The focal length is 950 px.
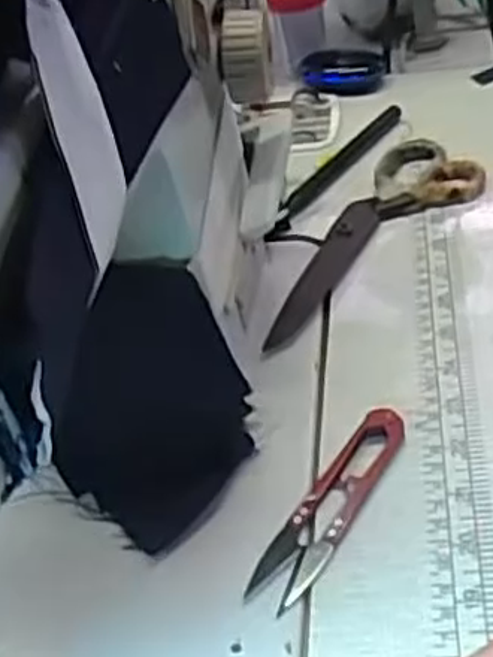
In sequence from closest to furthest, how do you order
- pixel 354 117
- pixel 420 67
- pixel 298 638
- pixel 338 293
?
pixel 298 638
pixel 338 293
pixel 354 117
pixel 420 67

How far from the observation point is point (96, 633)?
35.6 centimetres

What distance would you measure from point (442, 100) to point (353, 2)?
0.14m

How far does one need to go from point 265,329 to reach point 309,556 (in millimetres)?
136

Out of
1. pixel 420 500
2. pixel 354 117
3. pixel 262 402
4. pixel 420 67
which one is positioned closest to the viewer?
pixel 420 500

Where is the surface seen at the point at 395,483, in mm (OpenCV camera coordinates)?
(62, 64, 394)

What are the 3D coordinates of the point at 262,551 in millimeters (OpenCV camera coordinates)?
(7, 88, 381)

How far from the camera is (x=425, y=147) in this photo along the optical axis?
0.59 metres

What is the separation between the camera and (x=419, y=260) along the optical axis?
514 millimetres

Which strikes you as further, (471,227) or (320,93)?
(320,93)

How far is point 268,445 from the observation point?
1.394 feet

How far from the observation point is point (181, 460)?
41.0 centimetres

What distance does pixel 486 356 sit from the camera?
0.45 metres

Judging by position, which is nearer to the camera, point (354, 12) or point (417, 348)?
point (417, 348)

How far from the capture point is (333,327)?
1.564 feet

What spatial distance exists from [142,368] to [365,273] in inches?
7.32

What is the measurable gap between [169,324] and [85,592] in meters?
0.11

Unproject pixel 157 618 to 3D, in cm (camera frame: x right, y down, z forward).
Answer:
(-3.3, 10.8, 36.3)

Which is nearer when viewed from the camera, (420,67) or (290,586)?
(290,586)

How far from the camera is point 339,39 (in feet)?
2.65

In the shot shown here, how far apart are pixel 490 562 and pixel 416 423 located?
8.0 centimetres

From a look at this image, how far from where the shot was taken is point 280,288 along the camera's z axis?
50.5 cm

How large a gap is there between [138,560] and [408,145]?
32.9 cm
